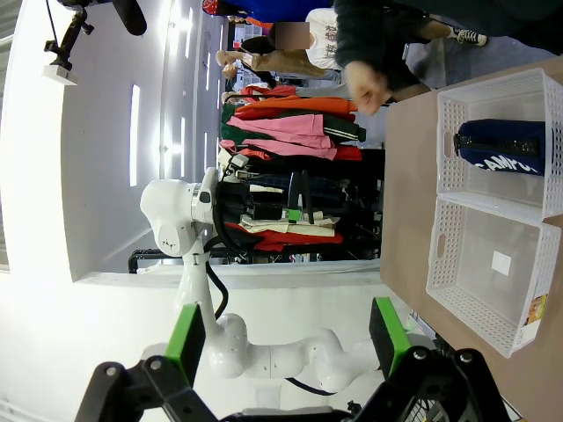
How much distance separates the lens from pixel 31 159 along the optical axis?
5.476 ft

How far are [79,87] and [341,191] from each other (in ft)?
6.62

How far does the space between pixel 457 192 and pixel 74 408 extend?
123.94 inches

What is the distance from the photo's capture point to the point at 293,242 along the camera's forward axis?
2053mm

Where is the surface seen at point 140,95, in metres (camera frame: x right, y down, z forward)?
(-1.586, -1.350, 3.148)

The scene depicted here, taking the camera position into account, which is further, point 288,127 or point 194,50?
point 194,50

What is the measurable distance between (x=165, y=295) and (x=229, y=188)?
1.52 meters

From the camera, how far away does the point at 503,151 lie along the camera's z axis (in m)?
0.40

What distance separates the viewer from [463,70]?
61.45 inches

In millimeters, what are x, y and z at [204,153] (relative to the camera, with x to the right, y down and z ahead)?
(-1535, -1240, 6085)

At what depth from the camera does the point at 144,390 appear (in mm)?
87

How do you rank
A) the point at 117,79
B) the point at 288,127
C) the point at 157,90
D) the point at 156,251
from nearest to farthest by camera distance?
the point at 288,127 < the point at 156,251 < the point at 117,79 < the point at 157,90

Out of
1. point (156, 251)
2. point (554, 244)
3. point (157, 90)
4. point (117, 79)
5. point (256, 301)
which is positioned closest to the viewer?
point (554, 244)

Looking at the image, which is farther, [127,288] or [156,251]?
[156,251]

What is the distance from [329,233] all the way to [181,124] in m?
3.86

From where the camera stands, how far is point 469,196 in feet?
1.76

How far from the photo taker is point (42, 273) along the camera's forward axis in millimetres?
1818

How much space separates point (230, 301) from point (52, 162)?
4.980 ft

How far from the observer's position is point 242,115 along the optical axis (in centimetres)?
189.2

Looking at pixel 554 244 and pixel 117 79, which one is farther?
pixel 117 79

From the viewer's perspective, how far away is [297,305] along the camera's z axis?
2.03 metres

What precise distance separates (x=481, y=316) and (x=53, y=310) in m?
2.54

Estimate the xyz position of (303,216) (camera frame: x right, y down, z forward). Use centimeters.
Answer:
(4.6, 0.1, 68.7)
